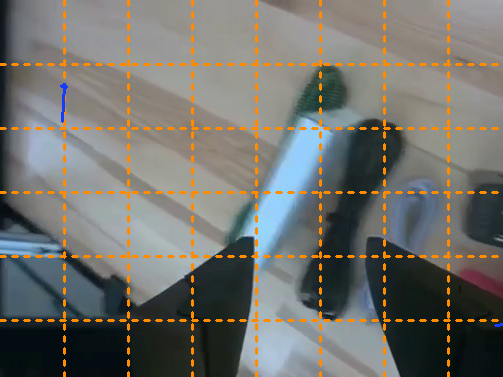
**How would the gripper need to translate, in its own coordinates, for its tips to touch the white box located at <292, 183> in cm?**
Left 0.4 centimeters, then up 0.1 centimeters, then forward 5.8 centimeters.

